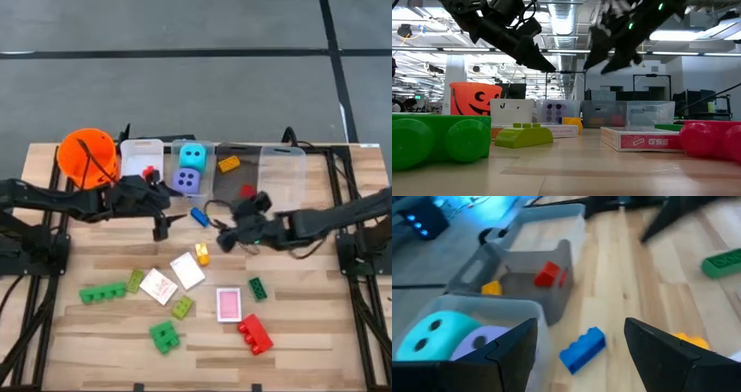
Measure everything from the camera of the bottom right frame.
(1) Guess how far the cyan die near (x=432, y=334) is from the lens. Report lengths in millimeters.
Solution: About 220 mm.
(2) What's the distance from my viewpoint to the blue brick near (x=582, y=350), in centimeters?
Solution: About 22.5 cm.
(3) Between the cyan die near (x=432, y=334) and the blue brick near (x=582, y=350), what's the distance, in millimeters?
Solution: About 191 mm.
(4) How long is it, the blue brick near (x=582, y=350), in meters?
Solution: About 0.064 m.
